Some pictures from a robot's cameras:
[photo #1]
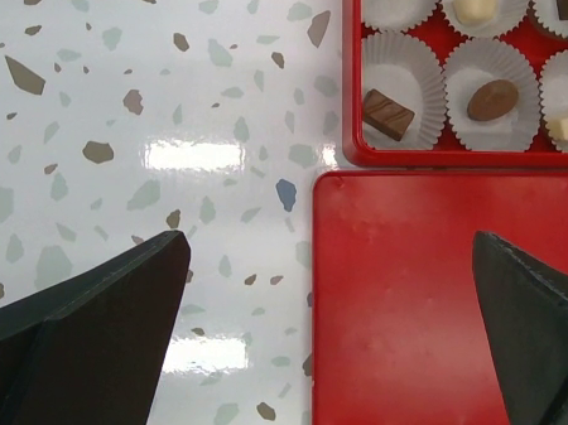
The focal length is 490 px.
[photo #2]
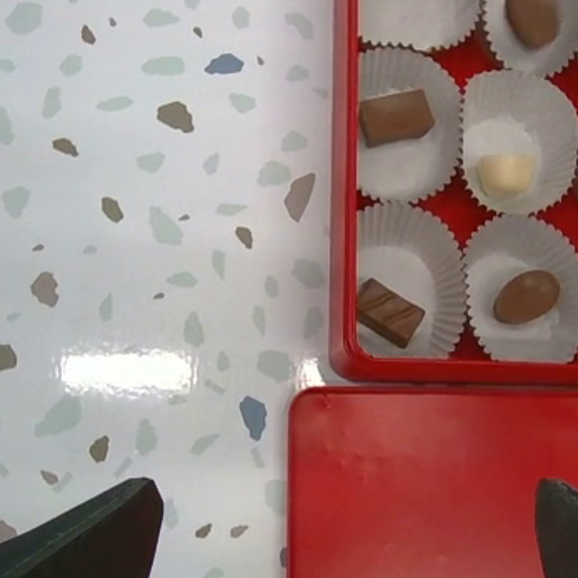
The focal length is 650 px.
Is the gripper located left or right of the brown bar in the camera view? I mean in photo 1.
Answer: Left.
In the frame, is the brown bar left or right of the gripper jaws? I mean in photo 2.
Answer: Right.
